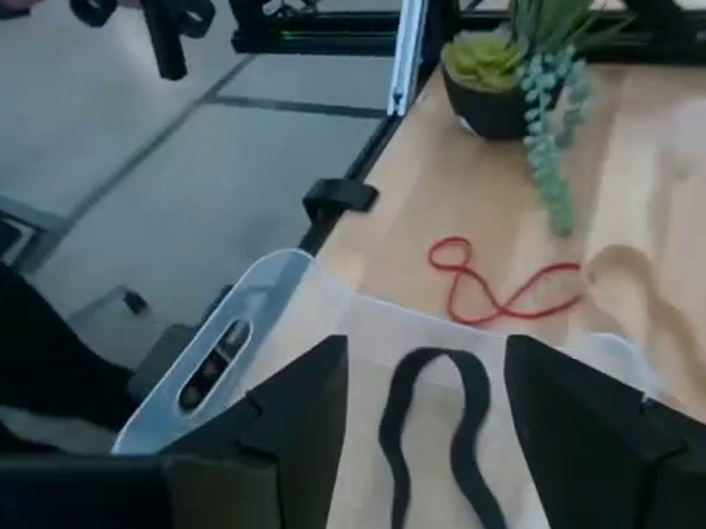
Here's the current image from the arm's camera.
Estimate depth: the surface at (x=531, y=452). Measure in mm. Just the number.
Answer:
91
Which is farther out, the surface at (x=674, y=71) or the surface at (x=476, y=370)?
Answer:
surface at (x=674, y=71)
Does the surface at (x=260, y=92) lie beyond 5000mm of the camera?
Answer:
No.
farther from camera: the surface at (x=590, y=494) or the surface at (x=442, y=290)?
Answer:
surface at (x=442, y=290)
